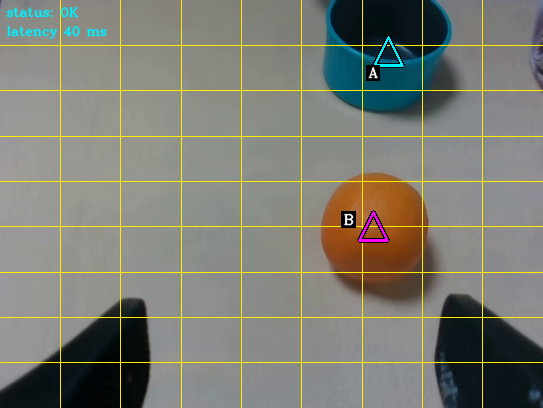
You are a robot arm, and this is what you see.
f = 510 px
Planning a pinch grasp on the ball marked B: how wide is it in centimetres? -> ~7.4 cm
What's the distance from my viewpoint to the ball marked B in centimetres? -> ~34.4 cm
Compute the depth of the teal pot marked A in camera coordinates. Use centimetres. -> ~50.3 cm
